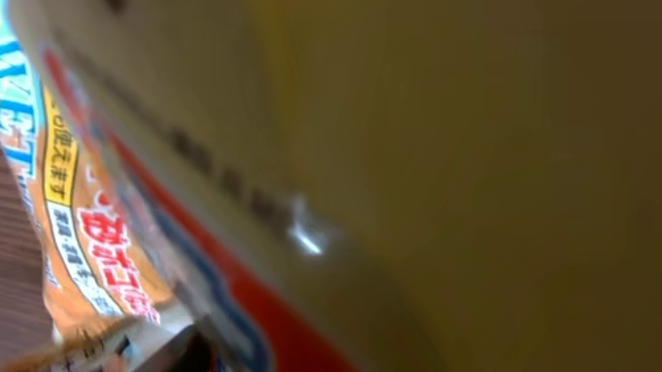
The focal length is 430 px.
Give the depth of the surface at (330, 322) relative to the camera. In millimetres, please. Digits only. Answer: 94
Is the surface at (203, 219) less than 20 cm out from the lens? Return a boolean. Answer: true
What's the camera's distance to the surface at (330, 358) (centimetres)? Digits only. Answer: 9.6
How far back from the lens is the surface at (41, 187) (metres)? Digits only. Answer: 0.106
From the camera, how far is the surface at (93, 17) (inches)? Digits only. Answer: 3.3
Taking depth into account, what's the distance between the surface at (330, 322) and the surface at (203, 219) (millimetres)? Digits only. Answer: 36
